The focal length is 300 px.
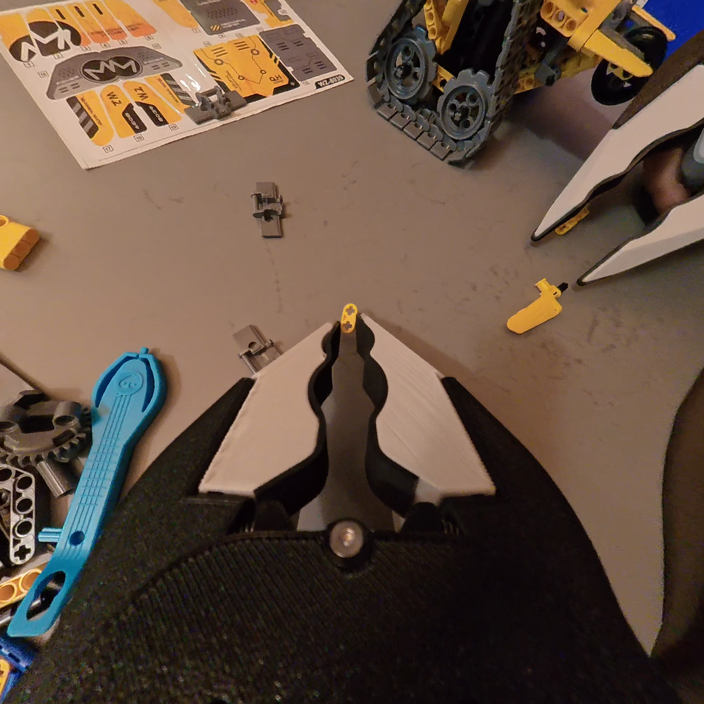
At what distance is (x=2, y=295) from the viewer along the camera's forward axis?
0.136m

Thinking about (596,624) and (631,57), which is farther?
(631,57)

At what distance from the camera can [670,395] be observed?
0.633 feet

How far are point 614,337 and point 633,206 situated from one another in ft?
0.418

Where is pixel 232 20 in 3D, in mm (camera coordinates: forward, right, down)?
(214, -87, -241)

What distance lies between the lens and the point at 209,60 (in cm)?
20.0

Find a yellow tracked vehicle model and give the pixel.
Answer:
[457, 76]

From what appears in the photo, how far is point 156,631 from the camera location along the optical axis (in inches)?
1.64

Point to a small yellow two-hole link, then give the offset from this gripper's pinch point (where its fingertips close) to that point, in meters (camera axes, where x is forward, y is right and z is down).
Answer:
(348, 318), offset (0.001, -0.002, -0.003)

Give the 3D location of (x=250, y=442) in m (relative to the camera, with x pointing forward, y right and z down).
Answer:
(0.074, -0.025, 0.023)

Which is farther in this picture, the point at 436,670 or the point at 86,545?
the point at 86,545

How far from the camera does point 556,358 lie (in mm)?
185

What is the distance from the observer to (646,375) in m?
0.194

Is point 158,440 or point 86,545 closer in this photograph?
point 86,545

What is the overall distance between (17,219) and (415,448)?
0.217 metres

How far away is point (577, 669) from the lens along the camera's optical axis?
0.128ft

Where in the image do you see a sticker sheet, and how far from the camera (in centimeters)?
[152,69], 18.9 centimeters

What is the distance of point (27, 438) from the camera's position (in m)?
0.108

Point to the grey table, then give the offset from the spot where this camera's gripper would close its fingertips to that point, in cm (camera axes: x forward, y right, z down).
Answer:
(399, 236), offset (3.7, 3.1, -5.9)

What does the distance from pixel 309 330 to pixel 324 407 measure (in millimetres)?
42

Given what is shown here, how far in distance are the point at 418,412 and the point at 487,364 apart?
0.111m
